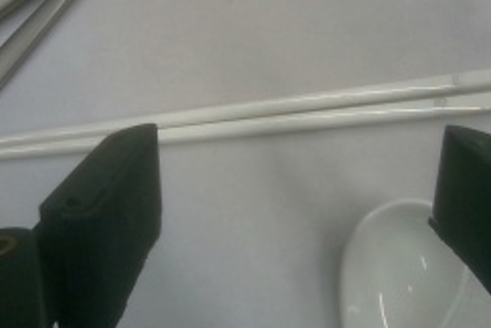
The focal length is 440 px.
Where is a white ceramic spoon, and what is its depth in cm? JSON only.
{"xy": [403, 268], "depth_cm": 16.8}
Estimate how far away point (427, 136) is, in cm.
17.8
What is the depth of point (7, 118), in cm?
18.0
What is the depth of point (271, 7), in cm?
19.0
